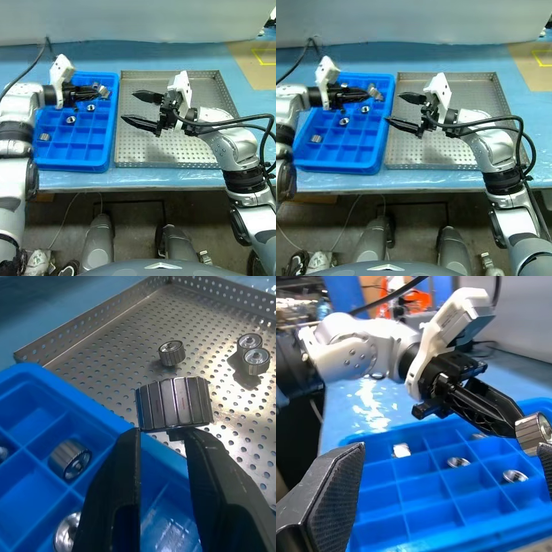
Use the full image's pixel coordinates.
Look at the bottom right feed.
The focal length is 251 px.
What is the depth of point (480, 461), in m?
0.30
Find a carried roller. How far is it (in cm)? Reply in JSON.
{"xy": [534, 432], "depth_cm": 18.2}
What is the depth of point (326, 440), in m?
0.43
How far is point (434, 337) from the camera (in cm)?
23.2
